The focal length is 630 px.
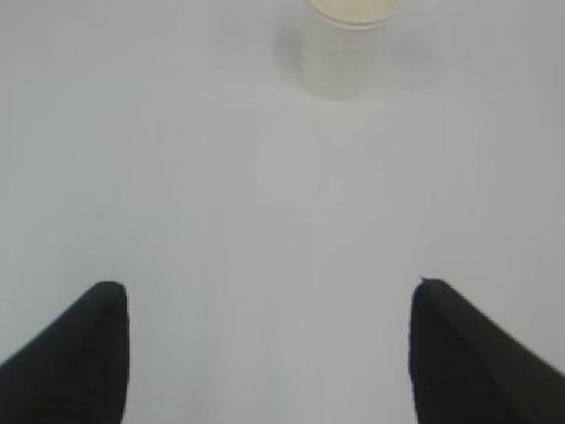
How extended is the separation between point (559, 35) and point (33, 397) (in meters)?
0.587

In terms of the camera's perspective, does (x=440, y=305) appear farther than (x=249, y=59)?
No

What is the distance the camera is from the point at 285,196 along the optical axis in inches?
16.99

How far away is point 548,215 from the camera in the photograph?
44.9 centimetres

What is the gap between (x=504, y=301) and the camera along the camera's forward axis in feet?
1.333

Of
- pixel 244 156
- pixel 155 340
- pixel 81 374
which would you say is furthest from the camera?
pixel 244 156

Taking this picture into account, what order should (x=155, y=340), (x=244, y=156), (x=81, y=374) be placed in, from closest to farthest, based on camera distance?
1. (x=81, y=374)
2. (x=155, y=340)
3. (x=244, y=156)

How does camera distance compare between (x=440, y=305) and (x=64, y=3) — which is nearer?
(x=440, y=305)

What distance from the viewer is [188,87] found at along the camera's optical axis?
1.565ft

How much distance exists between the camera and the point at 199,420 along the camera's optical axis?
13.54 inches

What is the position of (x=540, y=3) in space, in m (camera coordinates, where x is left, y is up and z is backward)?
(-0.239, 0.195, -0.587)

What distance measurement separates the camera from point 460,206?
1.457ft

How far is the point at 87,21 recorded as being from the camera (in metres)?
0.505

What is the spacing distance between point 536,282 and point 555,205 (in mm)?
69

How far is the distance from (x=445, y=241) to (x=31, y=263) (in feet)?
0.865

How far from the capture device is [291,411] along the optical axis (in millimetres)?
353

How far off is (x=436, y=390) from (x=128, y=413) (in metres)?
0.270

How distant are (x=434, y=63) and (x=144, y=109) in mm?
245

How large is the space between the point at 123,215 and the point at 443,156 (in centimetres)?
23.4

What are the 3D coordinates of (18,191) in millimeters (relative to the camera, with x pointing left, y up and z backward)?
(172, 13, -407)

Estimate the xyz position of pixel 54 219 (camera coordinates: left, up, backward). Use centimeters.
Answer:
(14.5, -0.5, -39.9)

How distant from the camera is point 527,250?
0.430 metres

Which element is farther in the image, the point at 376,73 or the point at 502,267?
the point at 376,73
